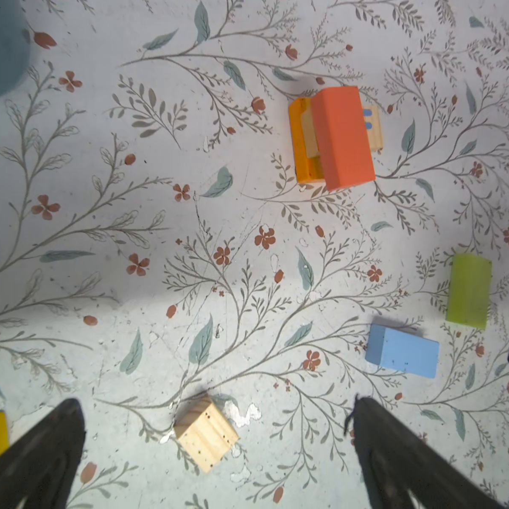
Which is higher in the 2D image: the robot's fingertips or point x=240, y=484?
The robot's fingertips

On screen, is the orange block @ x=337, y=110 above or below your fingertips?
Above

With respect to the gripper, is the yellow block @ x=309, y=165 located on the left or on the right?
Right

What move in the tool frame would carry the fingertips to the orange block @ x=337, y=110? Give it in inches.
Right: 3.0 in, up: 3.2 in, forward: 5.6 in

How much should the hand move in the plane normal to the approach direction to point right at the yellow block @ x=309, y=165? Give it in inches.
Right: 2.7 in, up: 1.8 in

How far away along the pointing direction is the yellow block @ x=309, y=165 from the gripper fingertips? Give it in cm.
15.6 cm

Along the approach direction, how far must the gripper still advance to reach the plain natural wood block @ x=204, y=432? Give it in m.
0.053 m

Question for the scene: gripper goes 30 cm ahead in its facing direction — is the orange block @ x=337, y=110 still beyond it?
No

